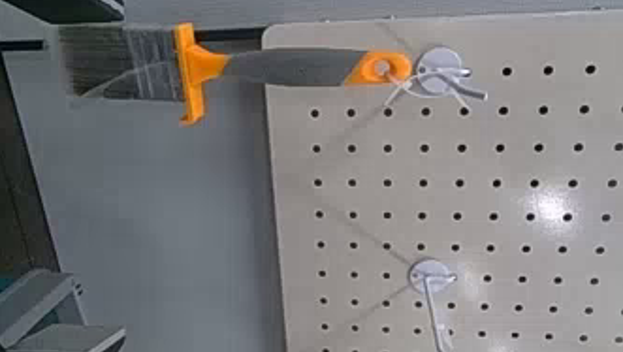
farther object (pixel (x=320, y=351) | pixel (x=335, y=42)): pixel (x=320, y=351)
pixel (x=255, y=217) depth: 396 millimetres
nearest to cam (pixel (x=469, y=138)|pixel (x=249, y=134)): pixel (x=469, y=138)
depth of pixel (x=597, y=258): 327 millimetres
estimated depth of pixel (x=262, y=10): 336 millimetres
